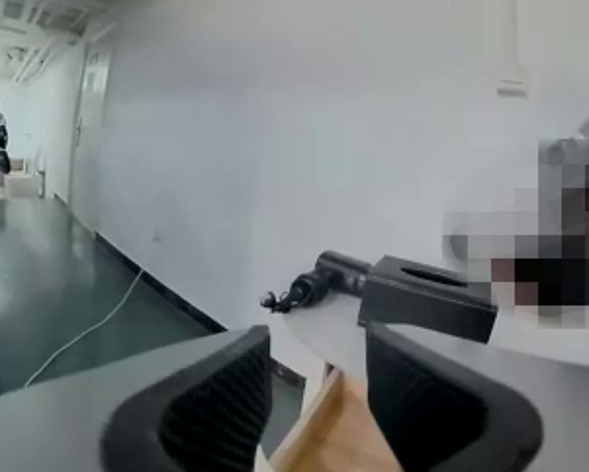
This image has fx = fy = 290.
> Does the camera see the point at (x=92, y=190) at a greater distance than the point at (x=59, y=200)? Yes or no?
no
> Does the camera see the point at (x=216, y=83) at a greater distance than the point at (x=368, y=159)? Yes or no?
yes
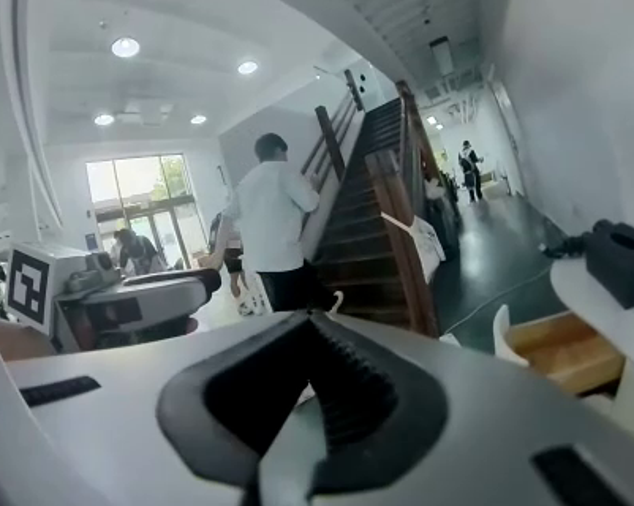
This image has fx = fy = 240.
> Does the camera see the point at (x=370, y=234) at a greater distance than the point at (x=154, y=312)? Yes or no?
yes
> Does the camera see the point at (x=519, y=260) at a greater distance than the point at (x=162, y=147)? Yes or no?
no
